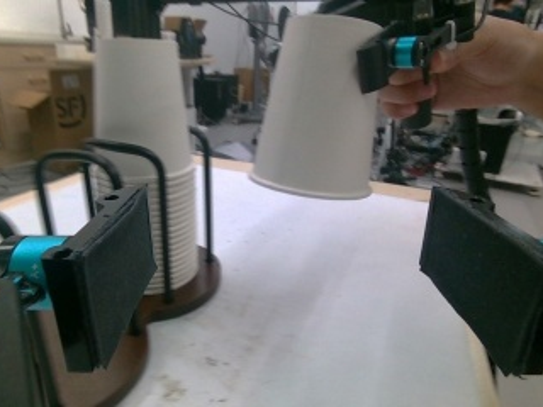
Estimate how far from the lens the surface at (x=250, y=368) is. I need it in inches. In camera coordinates, the surface at (x=250, y=368) has a depth of 9.4 inches.
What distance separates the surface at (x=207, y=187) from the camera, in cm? Measured from the camera, the surface at (x=207, y=187) is 30.8 centimeters away.
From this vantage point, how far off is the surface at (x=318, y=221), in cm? The surface at (x=318, y=221) has a depth from the camera of 46.0 centimeters.
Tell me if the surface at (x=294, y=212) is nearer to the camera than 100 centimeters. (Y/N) Y
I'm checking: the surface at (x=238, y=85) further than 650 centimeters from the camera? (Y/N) N
